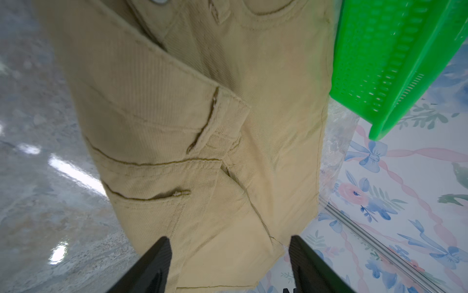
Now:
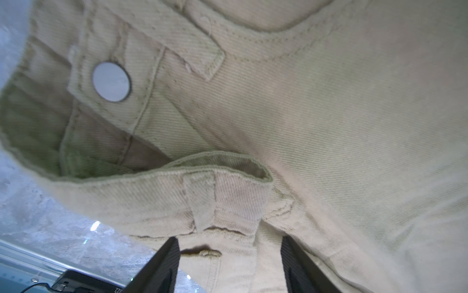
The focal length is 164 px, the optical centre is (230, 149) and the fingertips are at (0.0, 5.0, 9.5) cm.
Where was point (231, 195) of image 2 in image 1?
[232, 117]
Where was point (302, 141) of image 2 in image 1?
[252, 89]
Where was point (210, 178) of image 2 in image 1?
[229, 97]
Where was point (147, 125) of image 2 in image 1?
[172, 39]
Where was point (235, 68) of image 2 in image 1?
[233, 24]
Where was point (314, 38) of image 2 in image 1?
[267, 27]
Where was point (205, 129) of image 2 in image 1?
[204, 63]
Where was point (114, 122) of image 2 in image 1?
[147, 21]
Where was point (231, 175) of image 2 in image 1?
[236, 99]
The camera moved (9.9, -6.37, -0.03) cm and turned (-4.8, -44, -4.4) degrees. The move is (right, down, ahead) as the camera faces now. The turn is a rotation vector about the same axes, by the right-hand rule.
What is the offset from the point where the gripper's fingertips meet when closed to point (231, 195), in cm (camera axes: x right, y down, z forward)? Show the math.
In image 1: (232, 117)
Lens distortion: small
With the camera's turn undone = (232, 117) rotated by (4.8, 44, 4.4) degrees = (400, 92)
Shift in x = 400 - 231 = 169 px
Pixels from centre = 400 - 230 = 170 px
Depth = (focal length · move right - pixels from centre · move ahead) / shift = (164 · 9.9 - 170 · (-0.03)) / 169 = (1623.6 - (-5.1)) / 169 = 1628.7 / 169 = 9.6 cm
Right of the camera ≈ 0.1 cm
Down from the camera ≈ 2.5 cm
From the fingertips = (right, down, depth) - fingertips = (0.1, 2.5, 9.6) - (0.0, 5.0, 9.5) = (0.1, -2.5, 0.1) cm
Is that point where the fingertips would close? no
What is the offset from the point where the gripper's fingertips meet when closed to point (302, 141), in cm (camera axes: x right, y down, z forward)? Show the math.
In image 1: (252, 89)
Lens distortion: small
With the camera's turn undone = (252, 89) rotated by (4.8, 44, 4.4) degrees = (456, 38)
Shift in x = 456 - 302 = 154 px
Pixels from centre = 456 - 230 = 226 px
Depth = (focal length · move right - pixels from centre · move ahead) / shift = (164 · 9.9 - 226 · (-0.03)) / 154 = (1623.6 - (-6.78)) / 154 = 1630.38 / 154 = 10.6 cm
Right of the camera = (x - centre x) · depth / focal length = (302 - 230) · 10.6 / 164 = 4.7 cm
Down from the camera = (y - centre y) · depth / focal length = (141 - 149) · 10.6 / 164 = -0.5 cm
From the fingertips = (right, down, depth) - fingertips = (4.7, -0.5, 10.6) - (0.0, 5.0, 9.5) = (4.7, -5.5, 1.1) cm
Is that point where the fingertips would close? no
